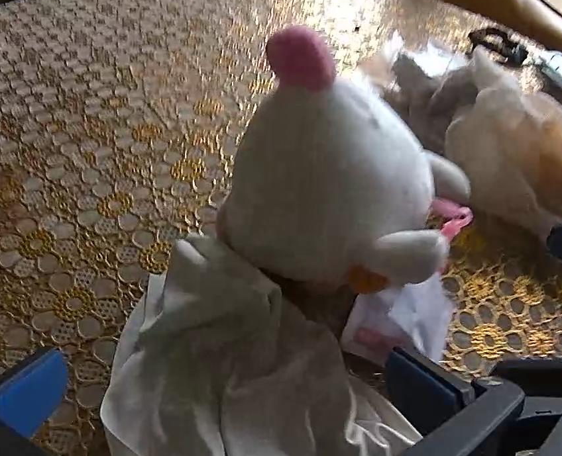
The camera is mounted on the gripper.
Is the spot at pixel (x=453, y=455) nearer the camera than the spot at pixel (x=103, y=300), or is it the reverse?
the spot at pixel (x=453, y=455)

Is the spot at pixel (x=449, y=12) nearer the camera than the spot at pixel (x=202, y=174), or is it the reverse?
the spot at pixel (x=202, y=174)

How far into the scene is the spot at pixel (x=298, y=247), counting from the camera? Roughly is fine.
about 19 cm

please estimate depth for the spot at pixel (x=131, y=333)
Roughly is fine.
about 20 cm

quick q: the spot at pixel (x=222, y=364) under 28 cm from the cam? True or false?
true

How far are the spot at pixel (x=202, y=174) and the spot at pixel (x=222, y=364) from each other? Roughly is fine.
about 12 cm

